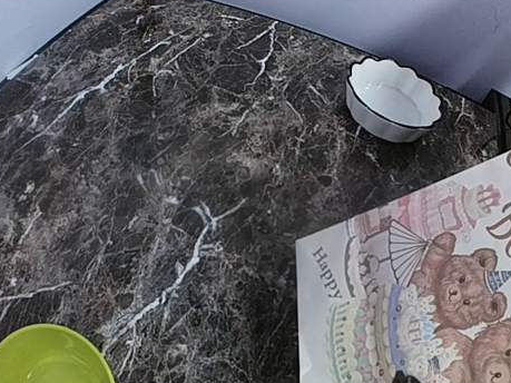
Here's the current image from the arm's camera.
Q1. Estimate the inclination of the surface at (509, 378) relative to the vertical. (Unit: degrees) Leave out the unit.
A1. 39

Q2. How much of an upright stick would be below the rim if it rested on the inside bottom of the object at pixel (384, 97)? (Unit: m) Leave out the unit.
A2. 0.030

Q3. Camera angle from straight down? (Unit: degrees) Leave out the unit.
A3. 35

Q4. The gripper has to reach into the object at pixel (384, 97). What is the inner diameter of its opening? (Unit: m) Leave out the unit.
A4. 0.127

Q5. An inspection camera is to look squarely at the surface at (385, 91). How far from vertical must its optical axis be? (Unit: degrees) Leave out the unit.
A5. 18

